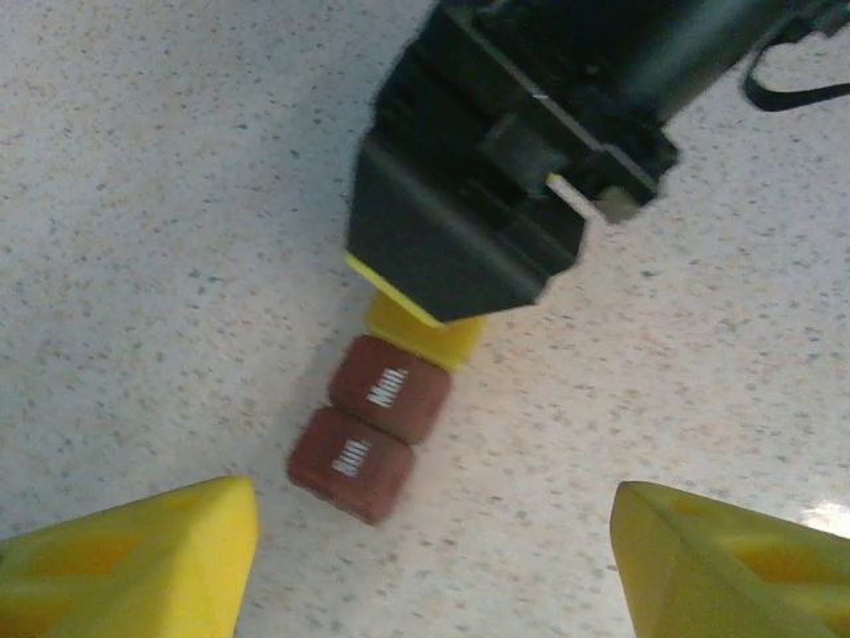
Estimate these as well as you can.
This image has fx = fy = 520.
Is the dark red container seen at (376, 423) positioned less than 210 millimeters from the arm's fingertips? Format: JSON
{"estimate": true}
